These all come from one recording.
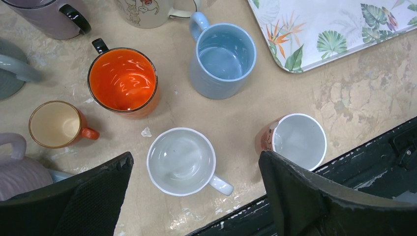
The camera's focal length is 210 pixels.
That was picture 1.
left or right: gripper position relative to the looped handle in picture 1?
right
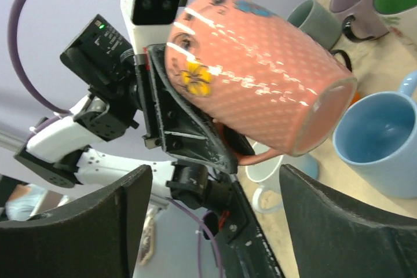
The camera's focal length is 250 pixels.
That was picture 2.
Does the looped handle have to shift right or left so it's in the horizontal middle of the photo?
left
